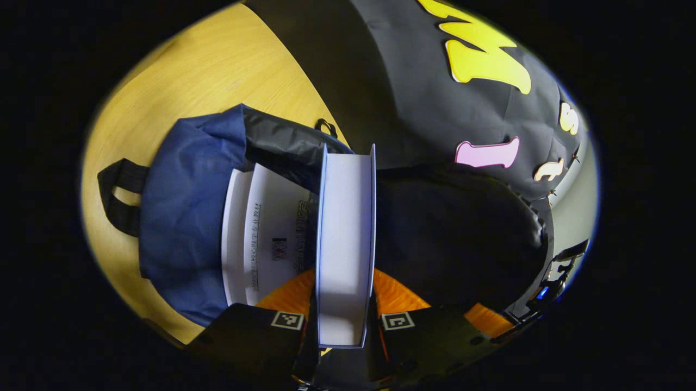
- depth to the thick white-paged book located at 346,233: 4.4 in.
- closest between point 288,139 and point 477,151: Point 288,139.
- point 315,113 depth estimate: 13.2 in.
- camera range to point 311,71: 11.2 in.
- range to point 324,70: 11.0 in.
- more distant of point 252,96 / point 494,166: Point 494,166.
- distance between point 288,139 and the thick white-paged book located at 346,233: 5.1 in.
